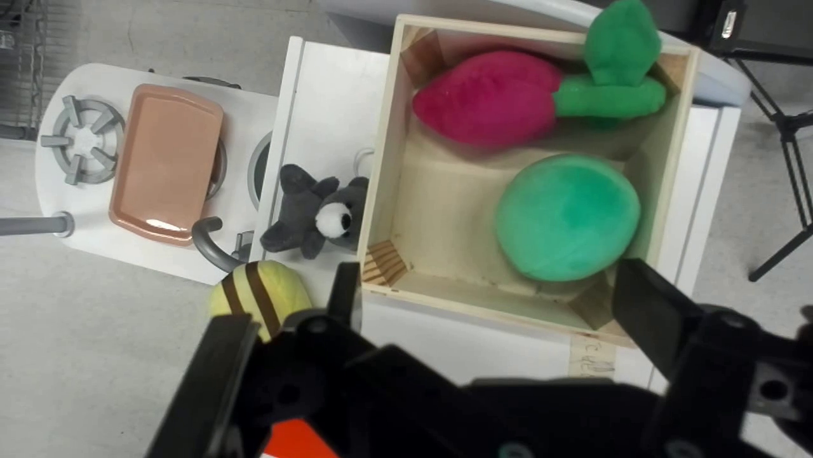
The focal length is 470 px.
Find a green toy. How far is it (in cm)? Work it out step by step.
Location: (568, 207)
Endpoints: (502, 249), (631, 185)
Span in pixels = sqrt((631 - 502)^2 + (249 - 185)^2) = 144 px
Actual span ≈ 6.3 cm
Distance from the camera = focal length * actual span / span in pixels = 470 * 6.3 / 144 = 20.6 cm
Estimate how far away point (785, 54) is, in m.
0.353
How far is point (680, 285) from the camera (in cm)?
25.1
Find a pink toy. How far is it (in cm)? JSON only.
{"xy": [484, 104], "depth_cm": 20.8}
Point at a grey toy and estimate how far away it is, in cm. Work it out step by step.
Location: (322, 208)
Endpoints: (306, 258), (320, 181)
Span in pixels = sqrt((320 - 306)^2 + (258 - 181)^2) = 78 px
Actual span ≈ 4.3 cm
Distance from the camera = focal length * actual span / span in pixels = 470 * 4.3 / 78 = 25.9 cm
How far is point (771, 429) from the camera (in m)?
0.989
